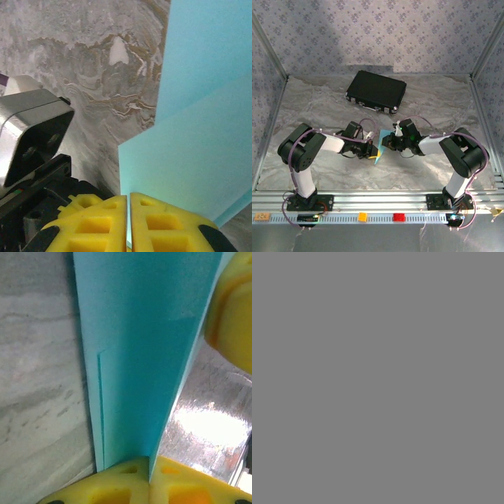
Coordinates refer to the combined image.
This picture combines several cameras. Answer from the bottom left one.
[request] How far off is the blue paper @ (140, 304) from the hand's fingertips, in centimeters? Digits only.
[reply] 6.0
